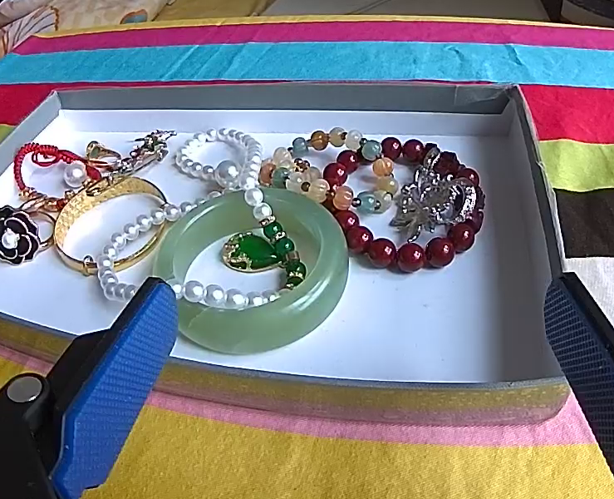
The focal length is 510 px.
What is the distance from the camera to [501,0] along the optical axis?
800 millimetres

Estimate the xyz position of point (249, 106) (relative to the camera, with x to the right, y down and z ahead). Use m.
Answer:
(-0.033, -0.080, 0.282)

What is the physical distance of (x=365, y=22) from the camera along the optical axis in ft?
1.300

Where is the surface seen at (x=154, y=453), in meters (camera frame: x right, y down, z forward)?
(-0.054, 0.072, 0.163)

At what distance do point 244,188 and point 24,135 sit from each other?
16.9cm

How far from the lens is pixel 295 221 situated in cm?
21.1

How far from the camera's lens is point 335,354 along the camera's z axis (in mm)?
181

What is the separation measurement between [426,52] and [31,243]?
0.292 meters

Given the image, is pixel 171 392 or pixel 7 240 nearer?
pixel 171 392

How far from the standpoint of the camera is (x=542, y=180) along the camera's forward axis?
186mm

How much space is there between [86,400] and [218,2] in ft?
3.348

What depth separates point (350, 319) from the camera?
0.191m

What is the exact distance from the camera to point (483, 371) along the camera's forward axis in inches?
6.53

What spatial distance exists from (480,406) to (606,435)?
0.226 ft

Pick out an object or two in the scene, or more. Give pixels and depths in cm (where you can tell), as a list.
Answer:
- dark red bead bracelet (410, 249)
- white pearl string (135, 236)
- shallow grey box (534, 174): 19.8 cm
- fat pale green bangle (263, 315)
- small dark green pendant (260, 253): 21.4 cm

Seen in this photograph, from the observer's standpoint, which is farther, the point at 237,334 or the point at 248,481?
the point at 237,334

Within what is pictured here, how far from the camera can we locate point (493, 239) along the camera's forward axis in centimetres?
20.7
